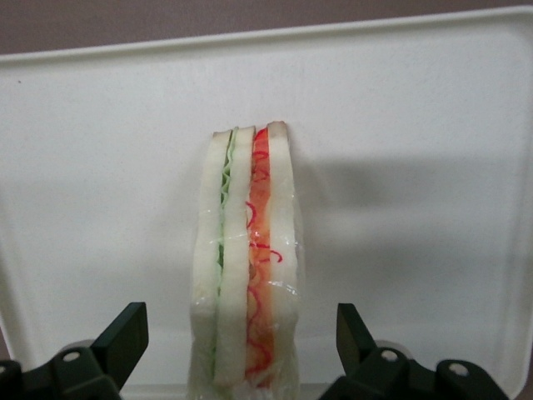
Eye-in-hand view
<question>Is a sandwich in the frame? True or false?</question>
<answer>True.</answer>
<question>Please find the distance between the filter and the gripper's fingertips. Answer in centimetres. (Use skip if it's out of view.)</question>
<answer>skip</answer>
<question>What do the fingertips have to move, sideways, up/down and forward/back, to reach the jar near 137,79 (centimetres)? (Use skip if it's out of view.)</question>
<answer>skip</answer>
